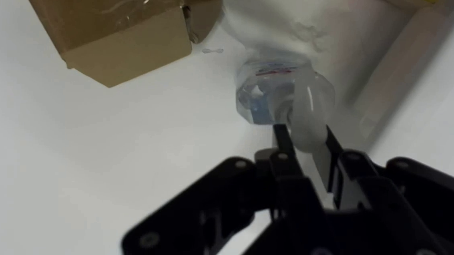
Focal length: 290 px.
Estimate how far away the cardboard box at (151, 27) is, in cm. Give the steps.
Real size ≈ 13.7 cm
Edges: (44, 27), (212, 27)
Size in pixels = 212 − 44 = 168 px
Depth = focal length × real size ÷ size in pixels = 290 × 13.7 ÷ 168 = 23.6 cm
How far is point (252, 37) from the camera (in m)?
0.303
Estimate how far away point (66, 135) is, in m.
0.322
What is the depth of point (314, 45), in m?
0.308
